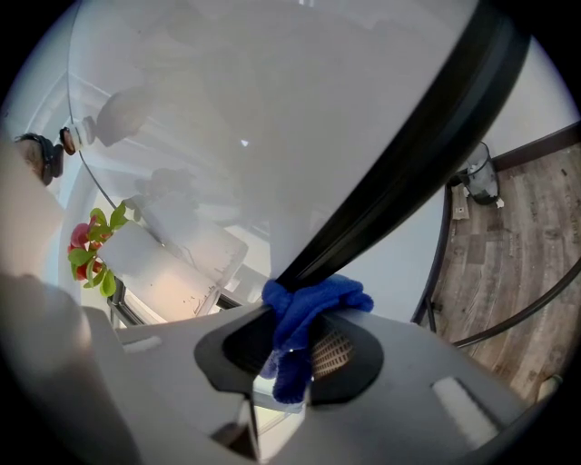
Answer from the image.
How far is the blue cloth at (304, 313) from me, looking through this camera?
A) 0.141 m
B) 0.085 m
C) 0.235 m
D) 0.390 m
B
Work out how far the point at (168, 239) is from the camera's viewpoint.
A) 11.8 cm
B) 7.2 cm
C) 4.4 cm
A
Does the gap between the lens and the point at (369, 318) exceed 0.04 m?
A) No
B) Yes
B
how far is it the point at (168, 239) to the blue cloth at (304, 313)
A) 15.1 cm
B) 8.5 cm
A
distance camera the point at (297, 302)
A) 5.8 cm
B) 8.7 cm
B
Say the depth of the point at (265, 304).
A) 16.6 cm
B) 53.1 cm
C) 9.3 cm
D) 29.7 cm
C
